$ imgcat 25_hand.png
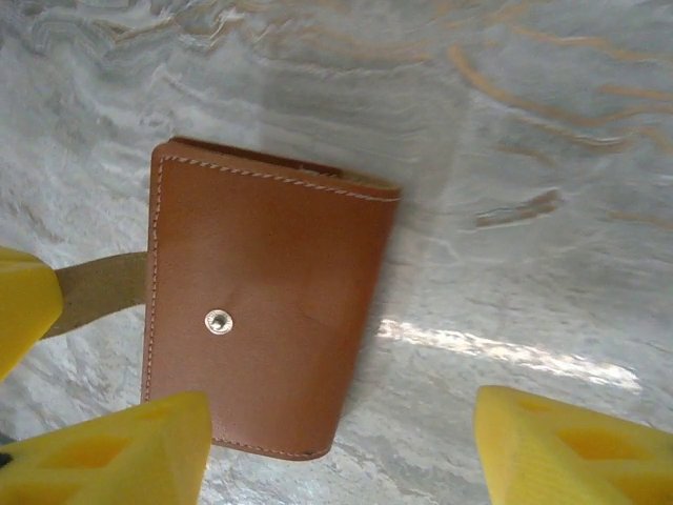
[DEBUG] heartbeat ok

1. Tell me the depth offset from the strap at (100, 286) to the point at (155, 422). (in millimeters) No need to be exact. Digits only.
-58
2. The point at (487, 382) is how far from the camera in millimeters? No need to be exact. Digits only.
136
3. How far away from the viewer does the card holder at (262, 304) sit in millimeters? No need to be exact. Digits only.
129
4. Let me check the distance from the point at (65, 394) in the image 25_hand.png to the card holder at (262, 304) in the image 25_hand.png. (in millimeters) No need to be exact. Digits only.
210
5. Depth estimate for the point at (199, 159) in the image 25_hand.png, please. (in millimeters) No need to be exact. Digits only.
115
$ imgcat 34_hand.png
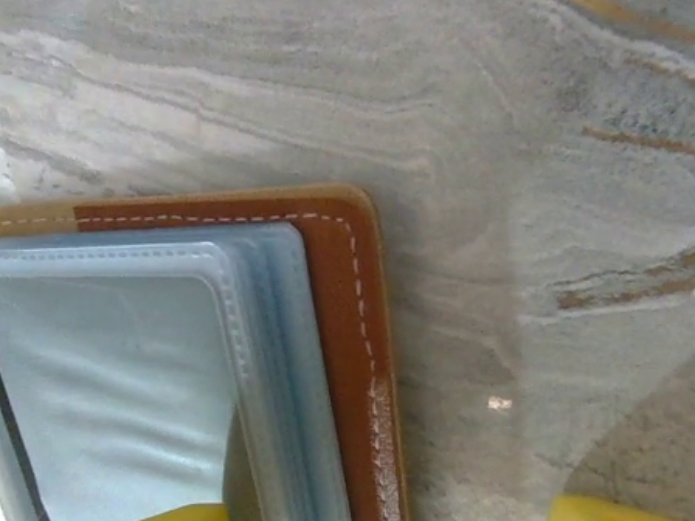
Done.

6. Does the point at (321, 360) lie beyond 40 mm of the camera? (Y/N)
Y
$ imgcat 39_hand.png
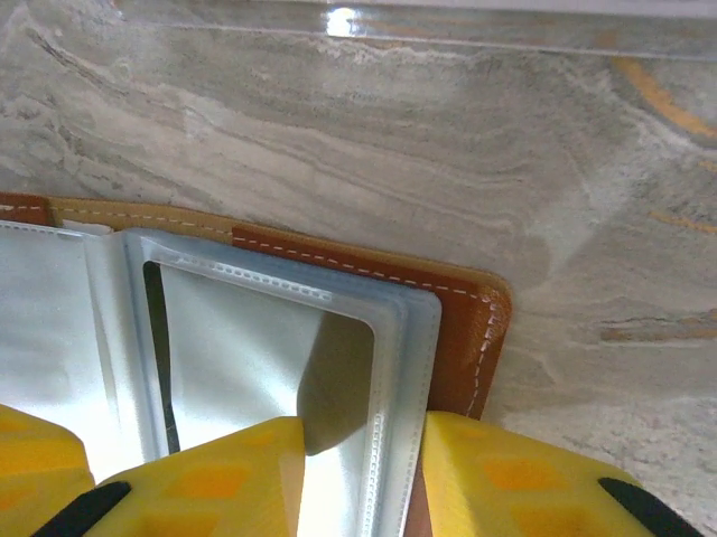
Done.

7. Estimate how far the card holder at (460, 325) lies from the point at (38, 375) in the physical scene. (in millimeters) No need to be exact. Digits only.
120
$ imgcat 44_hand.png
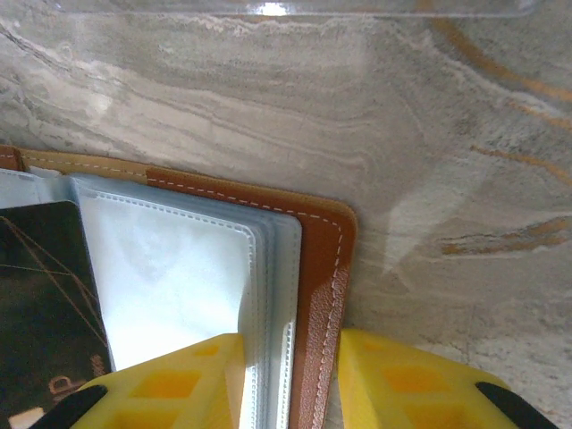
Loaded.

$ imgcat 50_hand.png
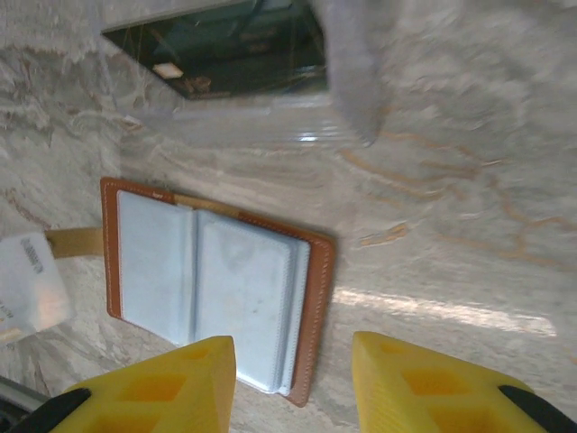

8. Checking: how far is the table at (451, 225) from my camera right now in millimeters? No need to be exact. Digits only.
147
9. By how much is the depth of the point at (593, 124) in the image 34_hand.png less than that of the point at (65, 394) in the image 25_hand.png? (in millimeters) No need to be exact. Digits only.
184
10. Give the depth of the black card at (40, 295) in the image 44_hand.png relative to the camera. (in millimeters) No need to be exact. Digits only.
99
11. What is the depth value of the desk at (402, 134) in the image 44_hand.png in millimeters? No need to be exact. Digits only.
69
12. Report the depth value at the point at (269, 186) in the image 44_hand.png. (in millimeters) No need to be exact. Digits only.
85
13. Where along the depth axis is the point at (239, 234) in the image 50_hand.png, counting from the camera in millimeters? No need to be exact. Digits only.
184
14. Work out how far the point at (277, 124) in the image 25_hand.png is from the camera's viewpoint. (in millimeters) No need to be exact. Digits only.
144
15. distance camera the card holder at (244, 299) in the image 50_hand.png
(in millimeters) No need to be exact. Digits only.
192
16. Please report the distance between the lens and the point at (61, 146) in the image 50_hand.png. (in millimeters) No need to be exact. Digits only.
252
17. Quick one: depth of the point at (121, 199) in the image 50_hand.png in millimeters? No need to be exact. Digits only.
221
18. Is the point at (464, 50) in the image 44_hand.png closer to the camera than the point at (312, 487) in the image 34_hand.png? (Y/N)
Y
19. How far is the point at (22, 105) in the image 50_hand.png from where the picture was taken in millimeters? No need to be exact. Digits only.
262
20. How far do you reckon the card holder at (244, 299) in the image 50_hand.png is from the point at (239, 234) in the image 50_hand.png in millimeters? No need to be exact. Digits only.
37
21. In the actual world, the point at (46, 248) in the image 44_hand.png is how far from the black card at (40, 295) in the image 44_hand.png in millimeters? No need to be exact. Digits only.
14
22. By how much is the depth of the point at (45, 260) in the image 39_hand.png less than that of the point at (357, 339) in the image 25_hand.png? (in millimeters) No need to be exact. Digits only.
27
